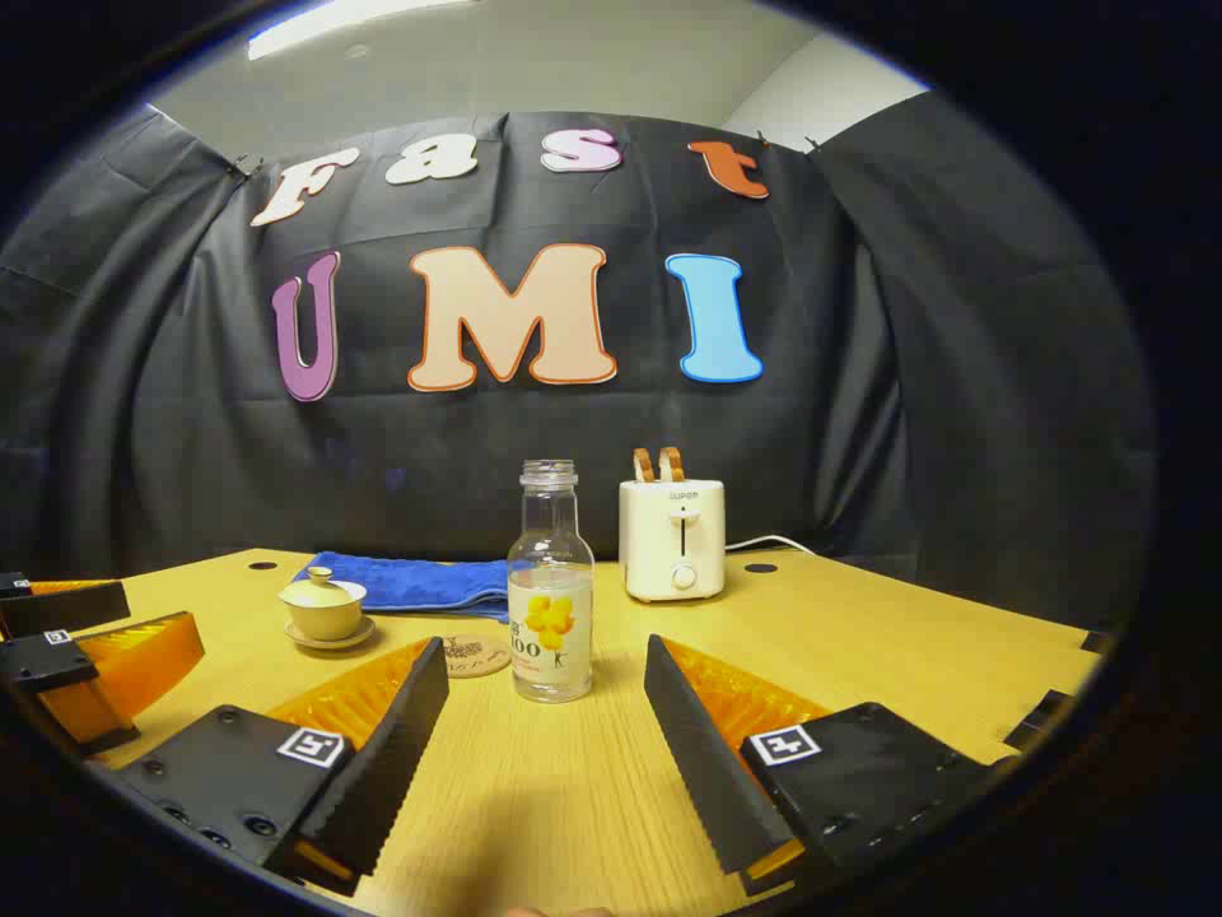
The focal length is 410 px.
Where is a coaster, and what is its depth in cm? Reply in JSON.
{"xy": [477, 653], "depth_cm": 34.1}
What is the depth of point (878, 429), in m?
0.63
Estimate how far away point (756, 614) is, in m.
0.40
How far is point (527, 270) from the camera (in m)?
0.68
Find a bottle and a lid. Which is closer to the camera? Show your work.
Bottle: at (551, 558), depth: about 26.0 cm
Lid: at (313, 594), depth: about 32.3 cm
Compare the depths: 26.0 < 32.3
Closer: bottle
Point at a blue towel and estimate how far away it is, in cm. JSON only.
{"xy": [410, 583], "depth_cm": 48.1}
